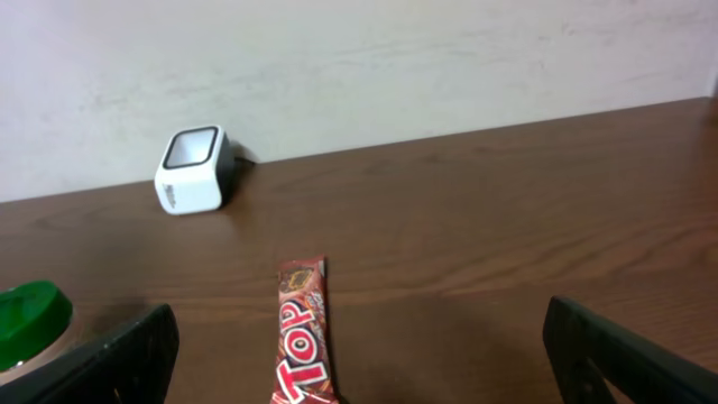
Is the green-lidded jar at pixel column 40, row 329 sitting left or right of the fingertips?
left
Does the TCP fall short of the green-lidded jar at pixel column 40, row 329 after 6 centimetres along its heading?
yes
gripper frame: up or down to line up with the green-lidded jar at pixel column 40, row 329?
down
